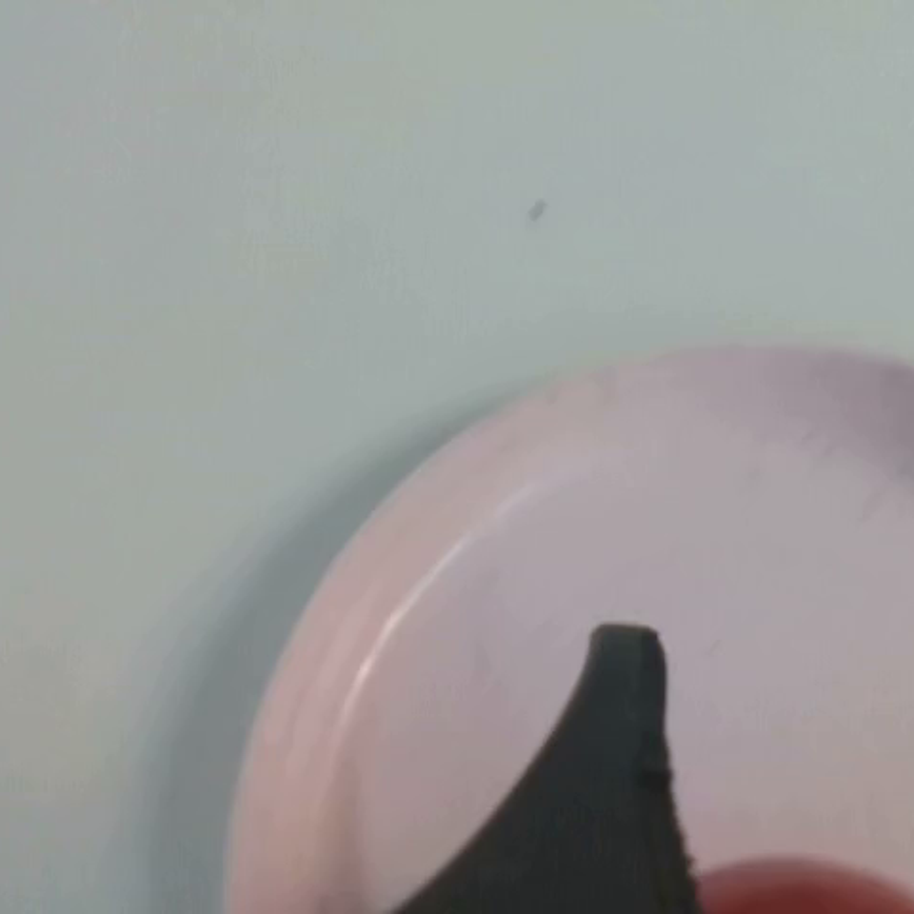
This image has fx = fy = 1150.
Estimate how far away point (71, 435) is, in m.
0.28
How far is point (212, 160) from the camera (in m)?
0.32
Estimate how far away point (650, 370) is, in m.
0.26
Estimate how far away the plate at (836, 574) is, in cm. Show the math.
True span ≈ 11.2 cm
Edges: (711, 349), (711, 869)
Span in pixels = 869 − 349 = 520 px
Depth = focal length × true span ÷ span in pixels = 1150 × 11.2 ÷ 520 = 24.8 cm
